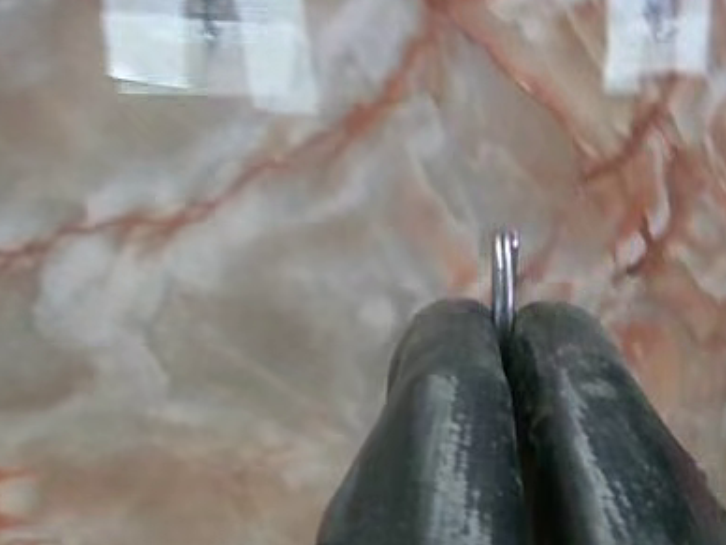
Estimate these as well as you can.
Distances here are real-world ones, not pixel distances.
- How far is the spot at [586, 420] to the spot at [163, 338]? Roughly is fine.
- 32 centimeters.
- is the spot at [457, 265] nearer to camera compared to the spot at [229, 296]
Return a boolean.
- False
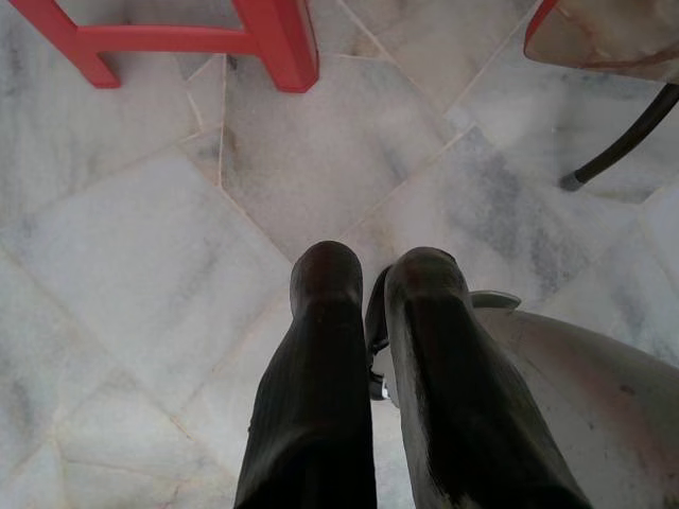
- How far is the spot at [639, 44] to the floor tiles at [128, 276]? Roughly is fine.
- 66 centimeters.
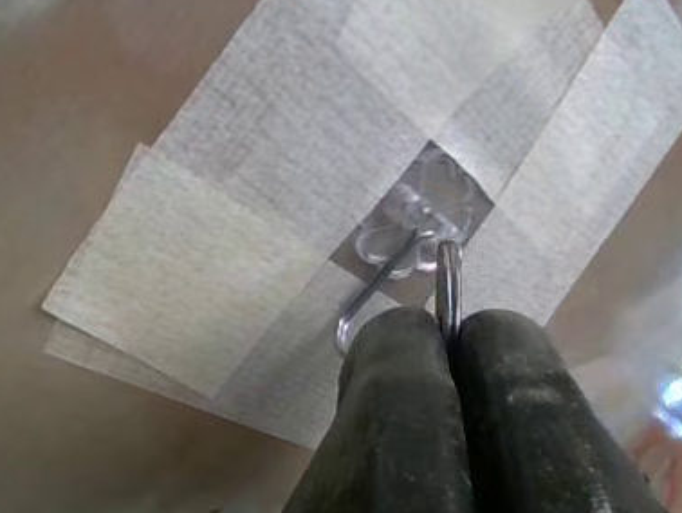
- How far is the spot at [334, 306] to the spot at [646, 13]? Roughly is fine.
- 7 centimeters.
